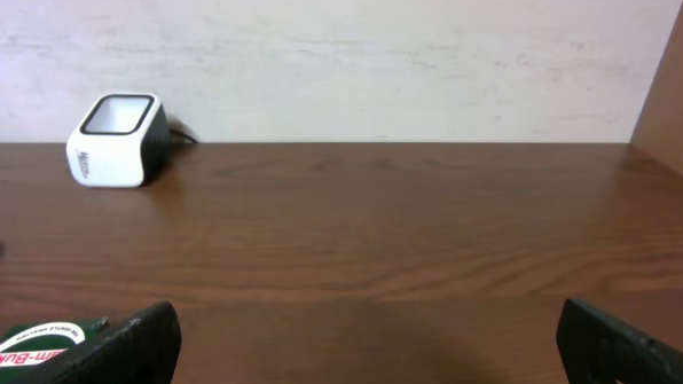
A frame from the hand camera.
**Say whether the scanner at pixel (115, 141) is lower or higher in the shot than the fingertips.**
The scanner at pixel (115, 141) is higher in the shot.

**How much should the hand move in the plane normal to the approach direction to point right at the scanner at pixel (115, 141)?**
Shift 0.286 m to the left and 0.041 m down.

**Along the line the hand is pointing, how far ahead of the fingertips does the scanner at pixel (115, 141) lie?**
0.337 m from the fingertips.

